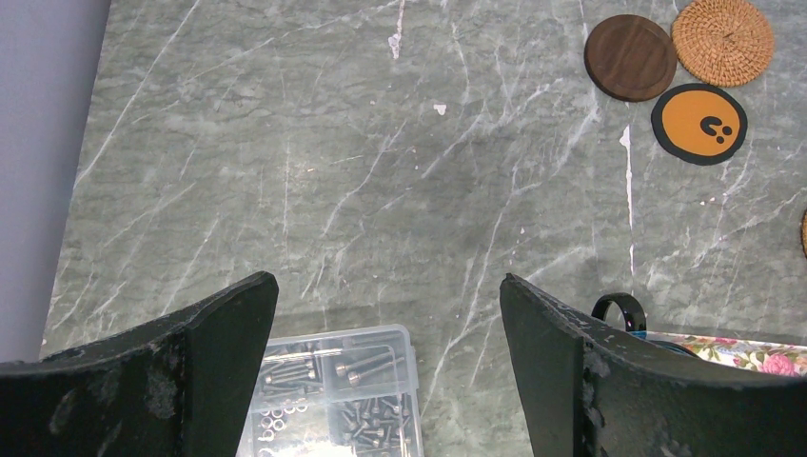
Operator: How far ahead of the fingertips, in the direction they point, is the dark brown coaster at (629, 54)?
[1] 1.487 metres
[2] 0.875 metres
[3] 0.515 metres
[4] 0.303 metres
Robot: [4]
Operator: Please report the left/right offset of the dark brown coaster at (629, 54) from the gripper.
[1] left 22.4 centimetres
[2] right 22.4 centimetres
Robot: [2]
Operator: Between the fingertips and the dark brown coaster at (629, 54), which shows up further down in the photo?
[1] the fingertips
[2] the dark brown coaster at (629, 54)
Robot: [1]
